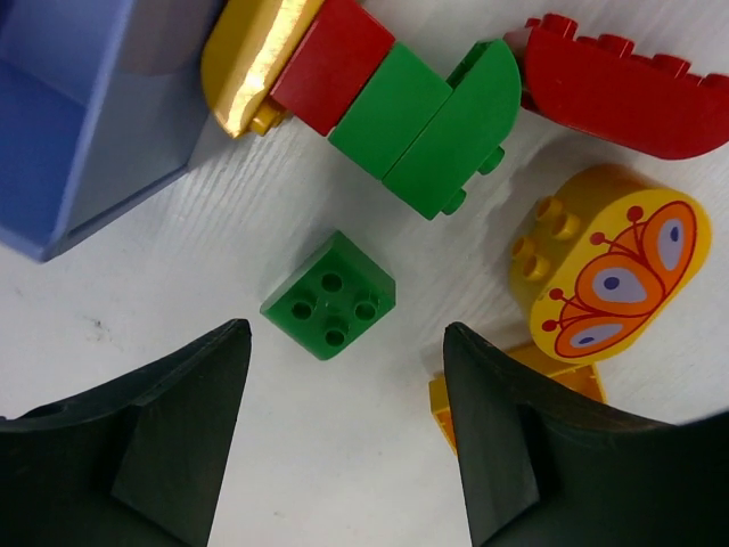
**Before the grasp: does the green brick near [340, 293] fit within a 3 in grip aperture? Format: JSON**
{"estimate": true}

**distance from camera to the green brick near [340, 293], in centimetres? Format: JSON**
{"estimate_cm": 15.7}

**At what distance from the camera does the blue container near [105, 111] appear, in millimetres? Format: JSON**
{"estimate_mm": 87}

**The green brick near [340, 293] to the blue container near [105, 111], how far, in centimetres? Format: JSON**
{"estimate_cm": 9.0}

